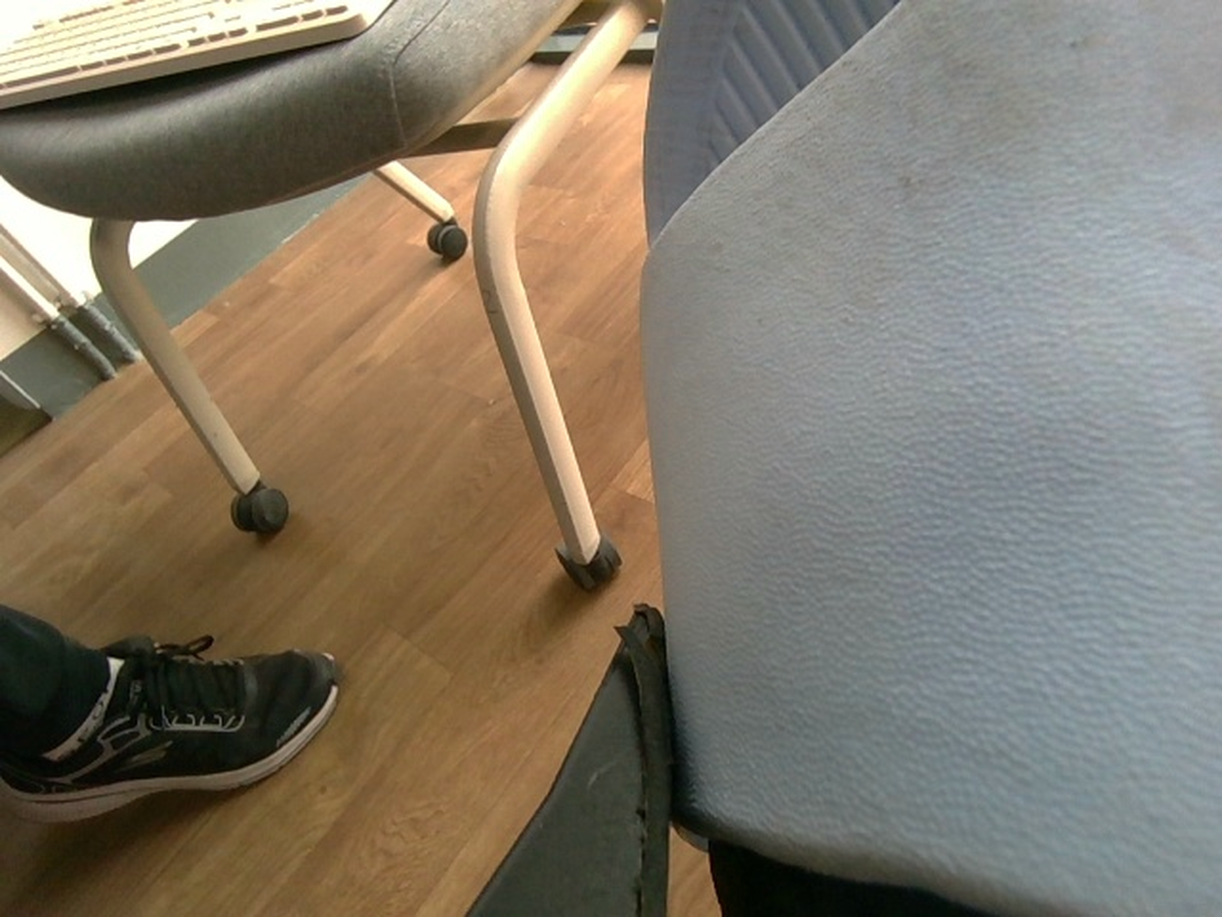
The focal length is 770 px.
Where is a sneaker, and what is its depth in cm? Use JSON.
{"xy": [188, 725], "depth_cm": 61.5}
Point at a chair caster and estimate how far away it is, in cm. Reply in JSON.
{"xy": [600, 572], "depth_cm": 68.2}
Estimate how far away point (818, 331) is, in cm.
6.9
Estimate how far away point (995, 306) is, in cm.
6.1
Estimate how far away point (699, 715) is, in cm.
7.7
